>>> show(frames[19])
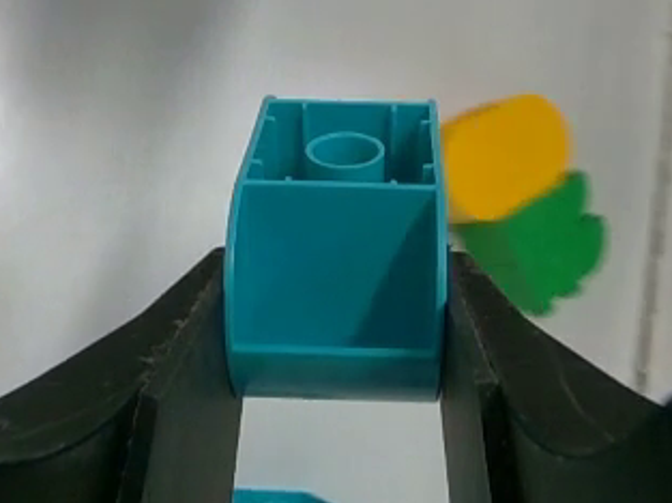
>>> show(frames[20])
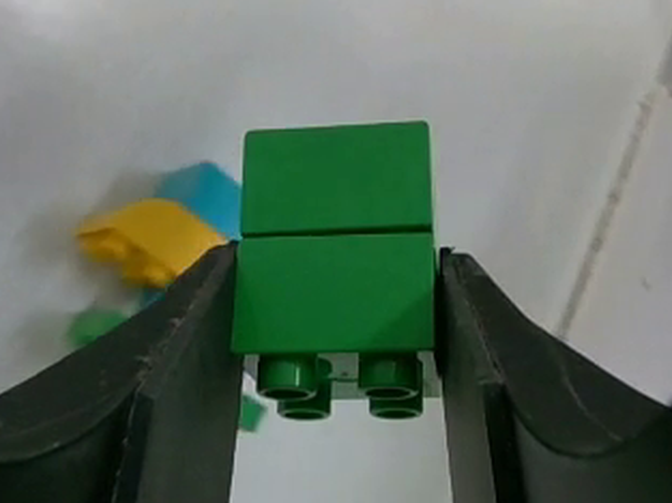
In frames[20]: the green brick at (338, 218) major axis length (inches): 1.2
